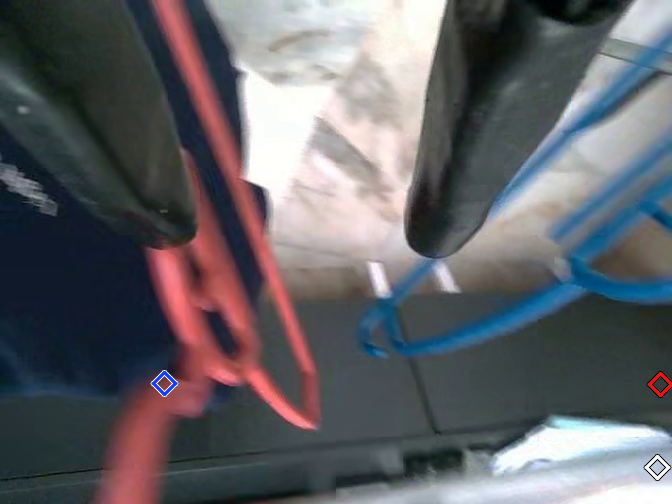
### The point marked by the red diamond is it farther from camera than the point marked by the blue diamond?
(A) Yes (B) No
A

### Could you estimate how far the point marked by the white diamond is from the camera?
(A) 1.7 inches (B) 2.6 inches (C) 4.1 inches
C

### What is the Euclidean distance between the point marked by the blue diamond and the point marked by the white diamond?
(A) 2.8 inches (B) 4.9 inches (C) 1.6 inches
B

